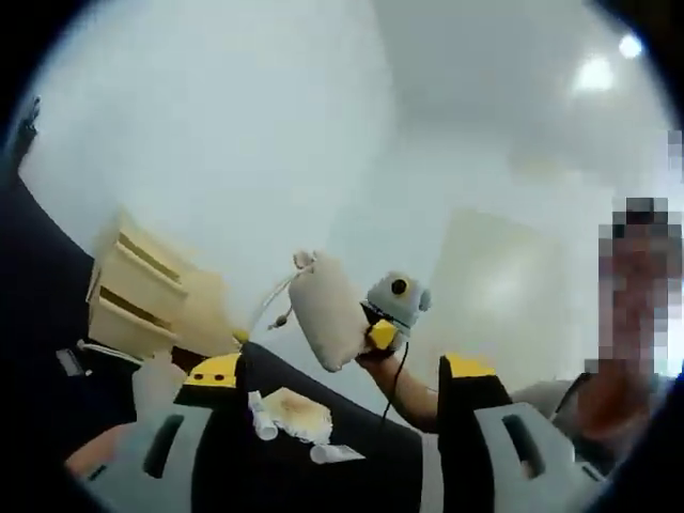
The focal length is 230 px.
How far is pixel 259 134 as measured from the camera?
0.578 m

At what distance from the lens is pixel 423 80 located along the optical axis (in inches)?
39.51

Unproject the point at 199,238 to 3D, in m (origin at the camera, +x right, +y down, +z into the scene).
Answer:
(-0.397, -0.049, 0.518)

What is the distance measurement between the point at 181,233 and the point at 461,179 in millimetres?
1148

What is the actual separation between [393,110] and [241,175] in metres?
1.126

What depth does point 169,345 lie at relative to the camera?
21.5 centimetres

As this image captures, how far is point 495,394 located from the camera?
63mm

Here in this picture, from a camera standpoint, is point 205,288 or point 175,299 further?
point 205,288

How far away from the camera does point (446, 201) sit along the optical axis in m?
0.929

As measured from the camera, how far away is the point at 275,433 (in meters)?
0.213

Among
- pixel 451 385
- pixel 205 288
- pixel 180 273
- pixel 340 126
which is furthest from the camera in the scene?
pixel 340 126

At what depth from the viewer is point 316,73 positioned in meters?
0.657

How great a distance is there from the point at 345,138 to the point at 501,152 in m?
0.884

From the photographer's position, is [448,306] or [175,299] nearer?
[175,299]

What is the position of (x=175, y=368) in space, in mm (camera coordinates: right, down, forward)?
(-171, 111, 158)

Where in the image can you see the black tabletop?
[353,483]

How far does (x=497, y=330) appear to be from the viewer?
619 mm

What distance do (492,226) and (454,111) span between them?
33.56 inches
